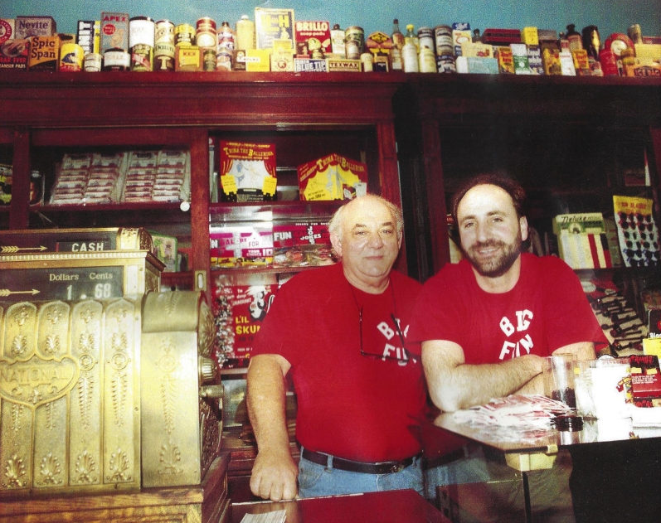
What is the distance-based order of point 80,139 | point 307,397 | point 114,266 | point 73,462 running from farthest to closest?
point 80,139, point 307,397, point 114,266, point 73,462

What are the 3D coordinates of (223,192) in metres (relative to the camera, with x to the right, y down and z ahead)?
(-0.54, -0.35, 2.13)

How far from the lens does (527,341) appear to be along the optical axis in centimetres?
142

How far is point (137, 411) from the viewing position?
2.21ft

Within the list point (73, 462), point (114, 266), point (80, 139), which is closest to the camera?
point (73, 462)

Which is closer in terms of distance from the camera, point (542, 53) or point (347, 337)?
point (347, 337)

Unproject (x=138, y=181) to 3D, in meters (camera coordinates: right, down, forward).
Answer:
(-0.97, -0.40, 2.10)

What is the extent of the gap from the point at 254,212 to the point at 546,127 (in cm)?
159

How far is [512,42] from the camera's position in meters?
2.24

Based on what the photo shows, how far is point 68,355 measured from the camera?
2.24ft

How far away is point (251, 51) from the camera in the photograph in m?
2.03

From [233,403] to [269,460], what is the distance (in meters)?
0.96

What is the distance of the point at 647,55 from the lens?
231 centimetres

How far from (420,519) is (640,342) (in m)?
2.07

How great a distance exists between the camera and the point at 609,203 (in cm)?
228

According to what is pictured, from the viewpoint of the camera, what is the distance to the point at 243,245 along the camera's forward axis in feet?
7.20

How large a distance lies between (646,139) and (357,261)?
1.86 metres

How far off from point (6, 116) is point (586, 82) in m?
2.79

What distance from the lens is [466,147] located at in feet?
7.33

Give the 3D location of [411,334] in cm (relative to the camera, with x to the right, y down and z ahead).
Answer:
(28, 25, 144)

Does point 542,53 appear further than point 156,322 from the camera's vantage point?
Yes

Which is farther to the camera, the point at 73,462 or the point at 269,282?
the point at 269,282

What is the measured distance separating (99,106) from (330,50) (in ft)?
3.74
